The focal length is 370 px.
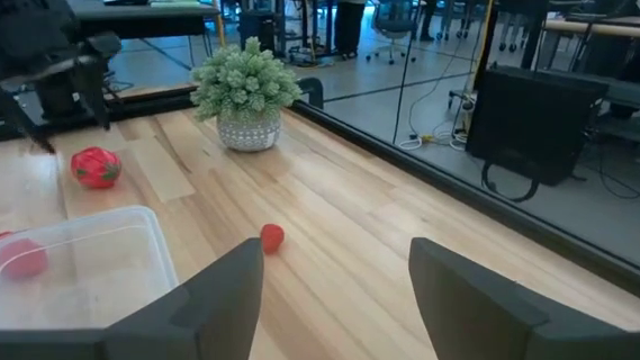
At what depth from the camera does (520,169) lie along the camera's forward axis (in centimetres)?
210.9

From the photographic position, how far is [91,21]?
0.799m

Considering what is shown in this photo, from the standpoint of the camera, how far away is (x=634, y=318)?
0.293 m

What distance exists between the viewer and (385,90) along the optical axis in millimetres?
3596

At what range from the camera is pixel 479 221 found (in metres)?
0.401

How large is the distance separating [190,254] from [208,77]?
25.2 cm

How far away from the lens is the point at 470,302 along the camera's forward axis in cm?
7.5

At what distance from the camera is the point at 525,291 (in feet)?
0.236

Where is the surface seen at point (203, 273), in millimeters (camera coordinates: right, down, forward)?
(-26, 21, 79)

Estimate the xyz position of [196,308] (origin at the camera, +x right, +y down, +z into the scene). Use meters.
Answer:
(-0.022, 0.023, 0.063)

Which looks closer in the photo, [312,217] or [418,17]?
[312,217]

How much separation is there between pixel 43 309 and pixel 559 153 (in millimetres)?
2260

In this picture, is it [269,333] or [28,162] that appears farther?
[28,162]

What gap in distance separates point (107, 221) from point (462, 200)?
0.372 m

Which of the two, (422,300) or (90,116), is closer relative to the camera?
(422,300)

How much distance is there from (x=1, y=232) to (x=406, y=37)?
4898mm

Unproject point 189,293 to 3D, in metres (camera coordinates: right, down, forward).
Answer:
(-0.025, 0.022, 0.069)

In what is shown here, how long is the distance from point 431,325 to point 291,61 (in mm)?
4624

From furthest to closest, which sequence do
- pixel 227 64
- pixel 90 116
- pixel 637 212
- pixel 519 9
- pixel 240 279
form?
1. pixel 519 9
2. pixel 637 212
3. pixel 90 116
4. pixel 227 64
5. pixel 240 279

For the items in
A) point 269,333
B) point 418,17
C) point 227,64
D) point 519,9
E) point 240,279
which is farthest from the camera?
point 418,17

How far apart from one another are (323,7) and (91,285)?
4.584 meters

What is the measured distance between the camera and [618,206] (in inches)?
77.75

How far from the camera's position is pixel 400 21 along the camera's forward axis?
13.617 ft
